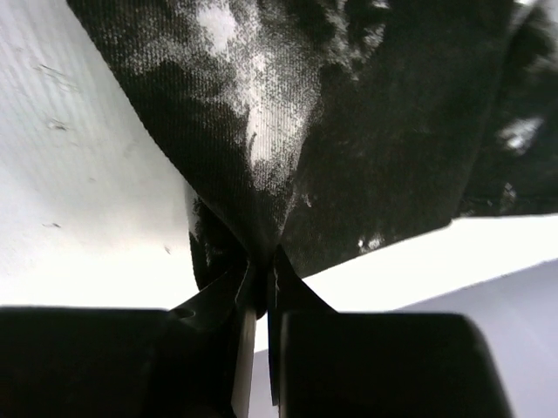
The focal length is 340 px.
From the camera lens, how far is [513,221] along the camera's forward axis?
289mm

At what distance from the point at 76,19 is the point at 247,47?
0.06 meters

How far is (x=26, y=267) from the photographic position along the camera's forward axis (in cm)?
16.8

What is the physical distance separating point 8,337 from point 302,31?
5.30 inches

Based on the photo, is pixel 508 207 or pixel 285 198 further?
pixel 508 207

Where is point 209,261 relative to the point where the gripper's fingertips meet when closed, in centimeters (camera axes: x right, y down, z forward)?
(-2.6, 0.5, 0.8)

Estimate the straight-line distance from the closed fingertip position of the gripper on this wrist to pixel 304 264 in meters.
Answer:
0.07

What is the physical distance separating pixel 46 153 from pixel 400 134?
165 millimetres

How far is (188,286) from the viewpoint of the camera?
215mm

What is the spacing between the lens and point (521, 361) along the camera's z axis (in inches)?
13.33

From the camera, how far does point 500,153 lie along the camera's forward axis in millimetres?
216

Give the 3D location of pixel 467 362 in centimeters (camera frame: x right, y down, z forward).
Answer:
(1.8, 1.4, 3.1)

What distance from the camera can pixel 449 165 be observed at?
204 mm

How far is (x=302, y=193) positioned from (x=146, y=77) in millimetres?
94

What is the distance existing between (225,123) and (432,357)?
0.12 m

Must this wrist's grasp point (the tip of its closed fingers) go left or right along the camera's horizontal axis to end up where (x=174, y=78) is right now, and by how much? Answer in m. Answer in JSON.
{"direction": "left", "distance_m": 0.032}

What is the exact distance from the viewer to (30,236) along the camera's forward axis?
0.515 ft

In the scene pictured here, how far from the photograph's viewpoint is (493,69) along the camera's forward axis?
0.553 ft

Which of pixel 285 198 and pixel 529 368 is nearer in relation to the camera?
pixel 285 198

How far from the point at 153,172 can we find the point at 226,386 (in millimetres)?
117

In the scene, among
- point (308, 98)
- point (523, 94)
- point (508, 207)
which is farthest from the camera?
point (508, 207)

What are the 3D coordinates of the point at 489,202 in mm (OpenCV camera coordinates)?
(153, -9, 247)

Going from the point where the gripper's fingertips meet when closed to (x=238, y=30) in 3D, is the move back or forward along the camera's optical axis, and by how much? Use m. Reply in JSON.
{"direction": "back", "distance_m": 0.025}

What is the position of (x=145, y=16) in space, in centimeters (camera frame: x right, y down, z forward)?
(-4.4, -6.4, 11.0)

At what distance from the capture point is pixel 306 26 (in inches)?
5.17

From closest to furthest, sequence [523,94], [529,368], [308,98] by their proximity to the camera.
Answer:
[308,98] → [523,94] → [529,368]
